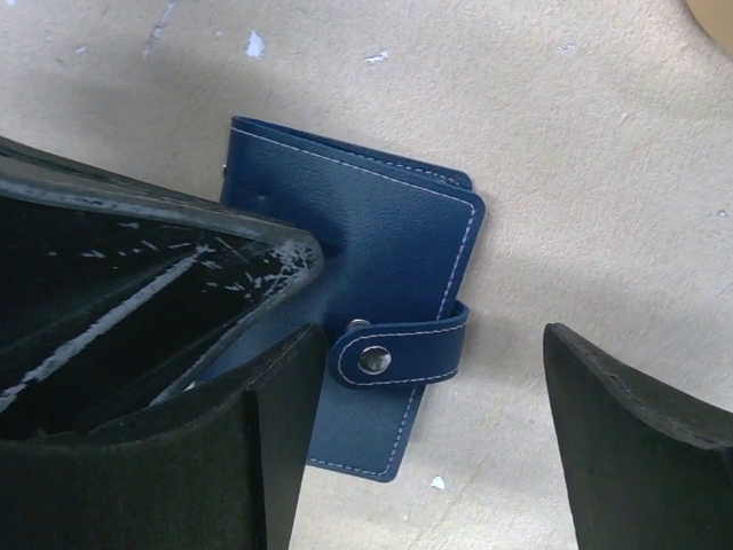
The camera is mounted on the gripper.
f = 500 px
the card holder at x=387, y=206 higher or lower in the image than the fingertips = higher
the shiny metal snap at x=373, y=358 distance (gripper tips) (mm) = 19
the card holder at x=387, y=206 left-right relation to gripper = left
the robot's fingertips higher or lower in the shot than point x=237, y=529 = higher
